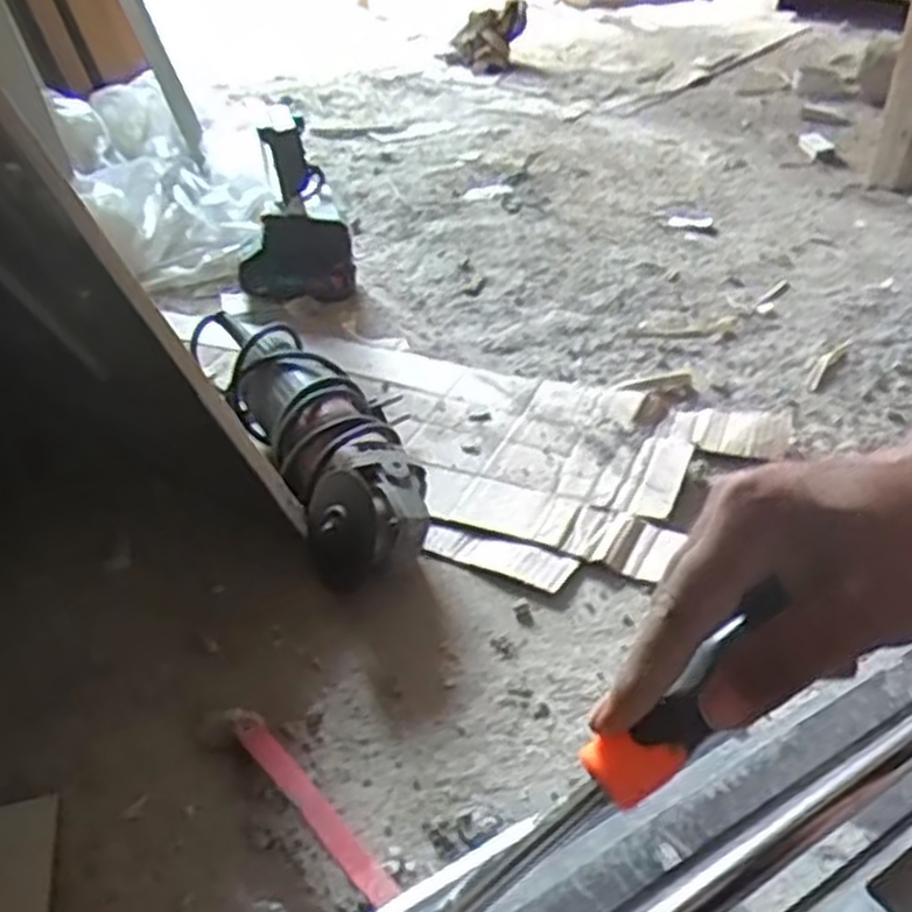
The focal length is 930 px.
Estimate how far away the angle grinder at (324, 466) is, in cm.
66.7
